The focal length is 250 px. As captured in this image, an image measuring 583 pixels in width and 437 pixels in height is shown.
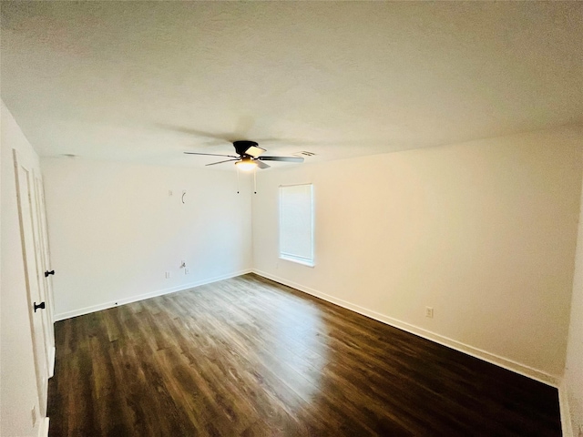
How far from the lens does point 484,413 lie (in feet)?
6.31

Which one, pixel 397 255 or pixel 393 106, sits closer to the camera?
pixel 393 106

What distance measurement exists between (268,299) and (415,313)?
226cm

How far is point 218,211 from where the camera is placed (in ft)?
16.7

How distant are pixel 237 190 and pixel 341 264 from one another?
2784 mm

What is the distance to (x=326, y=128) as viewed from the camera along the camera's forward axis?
85.4 inches

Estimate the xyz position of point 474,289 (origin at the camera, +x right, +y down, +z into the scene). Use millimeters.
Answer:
(1945, 752, 2615)

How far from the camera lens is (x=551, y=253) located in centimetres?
216

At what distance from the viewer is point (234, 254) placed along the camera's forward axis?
5430 millimetres

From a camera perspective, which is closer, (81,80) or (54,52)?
(54,52)

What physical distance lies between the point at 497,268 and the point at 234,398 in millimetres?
2775

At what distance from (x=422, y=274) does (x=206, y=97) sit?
2.97m

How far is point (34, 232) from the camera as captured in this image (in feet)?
7.10

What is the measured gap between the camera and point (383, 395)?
211 cm

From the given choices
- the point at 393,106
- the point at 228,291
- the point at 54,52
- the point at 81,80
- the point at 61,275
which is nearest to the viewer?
the point at 54,52

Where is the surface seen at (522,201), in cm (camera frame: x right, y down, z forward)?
(215, -16, 228)

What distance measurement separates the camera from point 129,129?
2.14 meters

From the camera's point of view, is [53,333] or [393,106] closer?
[393,106]

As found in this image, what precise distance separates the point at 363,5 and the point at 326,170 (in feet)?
10.6

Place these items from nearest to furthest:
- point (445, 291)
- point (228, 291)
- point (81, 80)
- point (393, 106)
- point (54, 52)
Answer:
point (54, 52) → point (81, 80) → point (393, 106) → point (445, 291) → point (228, 291)

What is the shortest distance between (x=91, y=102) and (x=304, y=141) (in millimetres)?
1783

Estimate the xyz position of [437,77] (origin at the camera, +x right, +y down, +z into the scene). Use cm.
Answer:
(75, -72, 126)

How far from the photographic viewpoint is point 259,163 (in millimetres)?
2744
